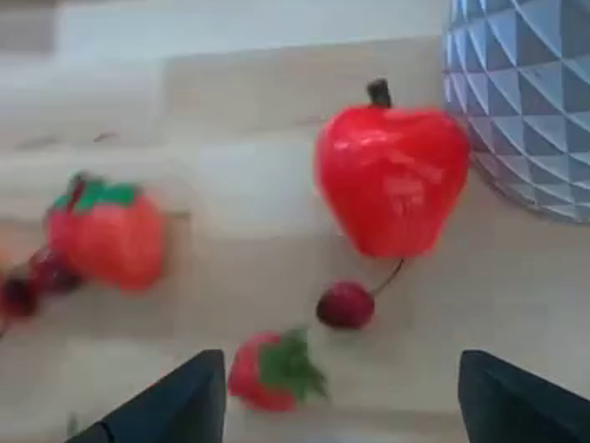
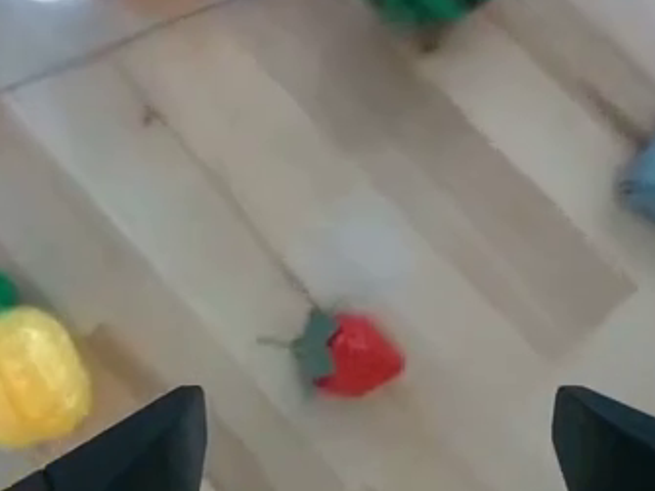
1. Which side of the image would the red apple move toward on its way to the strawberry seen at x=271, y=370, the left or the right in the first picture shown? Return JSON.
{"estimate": "left"}
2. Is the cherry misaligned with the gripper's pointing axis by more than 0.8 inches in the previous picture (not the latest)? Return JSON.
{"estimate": true}
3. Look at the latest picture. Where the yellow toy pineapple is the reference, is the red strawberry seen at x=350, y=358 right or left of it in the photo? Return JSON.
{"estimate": "right"}
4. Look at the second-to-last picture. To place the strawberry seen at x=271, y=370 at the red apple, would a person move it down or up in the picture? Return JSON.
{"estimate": "up"}
